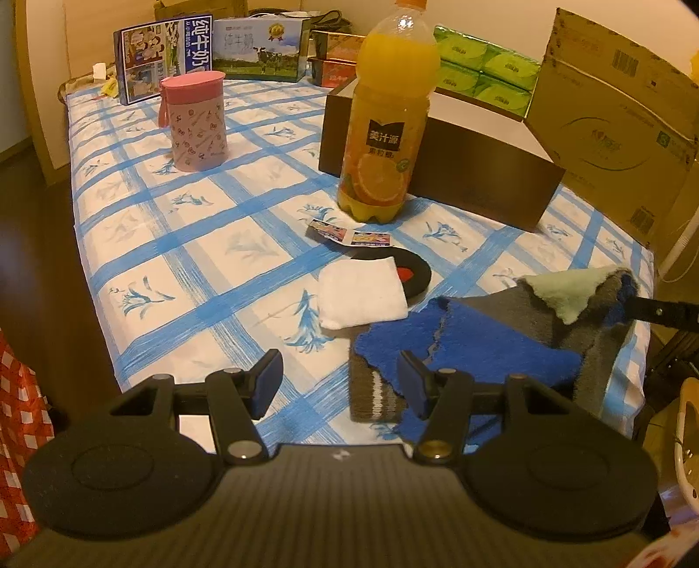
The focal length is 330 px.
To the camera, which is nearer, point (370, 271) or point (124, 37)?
point (370, 271)

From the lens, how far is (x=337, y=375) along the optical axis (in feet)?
0.807

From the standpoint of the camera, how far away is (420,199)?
17.43 inches

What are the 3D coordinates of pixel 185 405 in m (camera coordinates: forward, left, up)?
(0.082, 0.045, -0.037)

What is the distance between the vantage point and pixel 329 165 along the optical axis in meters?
0.446

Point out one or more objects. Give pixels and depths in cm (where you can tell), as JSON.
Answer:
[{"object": "pink cup", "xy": [197, 120], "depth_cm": 37.6}, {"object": "cardboard box", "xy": [612, 122]}, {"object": "orange juice bottle", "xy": [389, 114], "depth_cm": 29.7}, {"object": "white folded cloth", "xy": [361, 295], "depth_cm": 27.1}, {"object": "blue fuzzy cloth", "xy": [476, 345]}, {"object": "grey striped sock", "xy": [376, 393], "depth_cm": 21.6}]

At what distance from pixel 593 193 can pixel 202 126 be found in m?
0.771

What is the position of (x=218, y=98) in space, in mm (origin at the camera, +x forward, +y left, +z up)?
(379, 170, 246)

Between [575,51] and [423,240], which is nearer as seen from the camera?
[423,240]

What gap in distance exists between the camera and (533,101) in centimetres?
56.2

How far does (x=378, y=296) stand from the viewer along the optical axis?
0.267 meters

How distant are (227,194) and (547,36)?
1.242 metres

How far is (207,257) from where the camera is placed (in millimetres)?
312

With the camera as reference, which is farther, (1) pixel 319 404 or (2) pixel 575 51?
(2) pixel 575 51

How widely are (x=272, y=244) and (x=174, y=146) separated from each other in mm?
242

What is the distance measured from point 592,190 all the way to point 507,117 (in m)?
0.260

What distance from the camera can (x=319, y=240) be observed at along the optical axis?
1.157 feet

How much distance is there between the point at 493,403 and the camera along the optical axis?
8.4 cm
